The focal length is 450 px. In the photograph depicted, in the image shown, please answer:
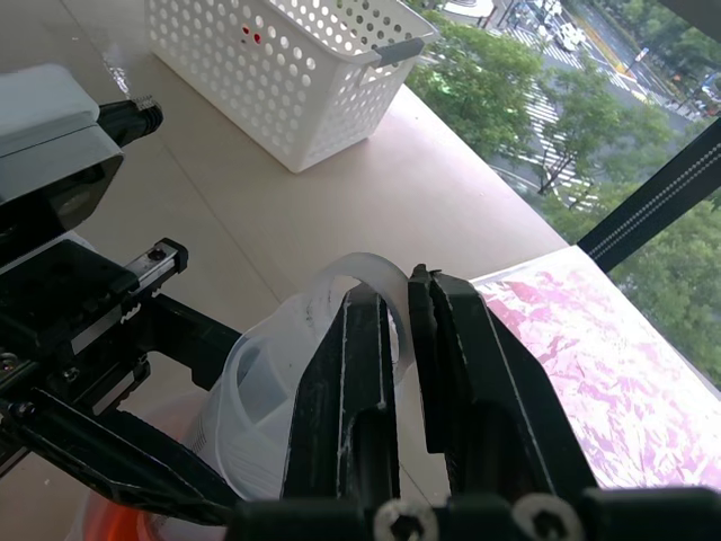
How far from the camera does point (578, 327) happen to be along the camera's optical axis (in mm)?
430

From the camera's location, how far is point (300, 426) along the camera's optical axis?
62mm

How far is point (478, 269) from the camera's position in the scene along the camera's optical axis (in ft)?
1.47

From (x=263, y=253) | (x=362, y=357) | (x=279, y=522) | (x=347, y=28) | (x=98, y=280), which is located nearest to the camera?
(x=279, y=522)

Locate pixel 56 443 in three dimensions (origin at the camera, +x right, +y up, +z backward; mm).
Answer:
(-75, -44, -110)

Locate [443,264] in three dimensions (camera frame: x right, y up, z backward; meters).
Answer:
(0.087, 0.005, -0.430)

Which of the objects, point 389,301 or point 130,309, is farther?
point 130,309

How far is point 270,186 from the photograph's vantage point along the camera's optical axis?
15.60 inches

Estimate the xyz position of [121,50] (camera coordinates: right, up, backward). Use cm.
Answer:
(-22.3, 21.1, -42.2)

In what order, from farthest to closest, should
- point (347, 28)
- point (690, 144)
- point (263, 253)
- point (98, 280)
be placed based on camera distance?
point (690, 144), point (347, 28), point (263, 253), point (98, 280)

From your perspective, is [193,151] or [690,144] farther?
[690,144]

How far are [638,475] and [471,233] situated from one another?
0.26 m

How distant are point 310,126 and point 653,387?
0.41m

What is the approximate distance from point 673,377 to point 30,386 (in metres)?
0.54

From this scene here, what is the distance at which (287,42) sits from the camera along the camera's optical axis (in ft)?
1.17

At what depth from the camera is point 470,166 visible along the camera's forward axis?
0.56 meters

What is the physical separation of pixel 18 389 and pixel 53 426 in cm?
1.3

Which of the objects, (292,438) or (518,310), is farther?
(518,310)

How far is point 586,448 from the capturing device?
0.34 meters

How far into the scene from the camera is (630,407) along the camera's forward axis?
1.297 ft

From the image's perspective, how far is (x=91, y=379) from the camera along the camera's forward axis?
0.461 ft

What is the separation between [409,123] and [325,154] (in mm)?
169

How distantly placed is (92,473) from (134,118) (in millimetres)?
103
